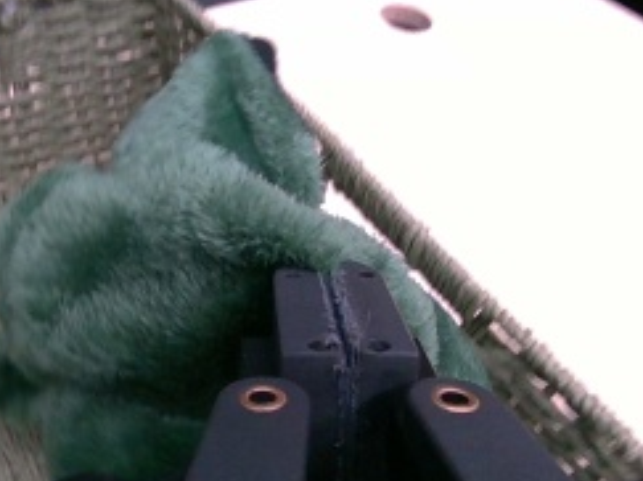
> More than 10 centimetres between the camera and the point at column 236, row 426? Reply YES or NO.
NO.
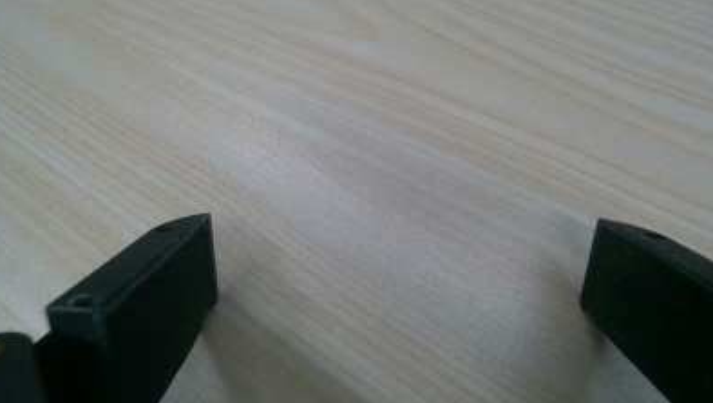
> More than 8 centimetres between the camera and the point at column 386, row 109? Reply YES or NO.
YES.
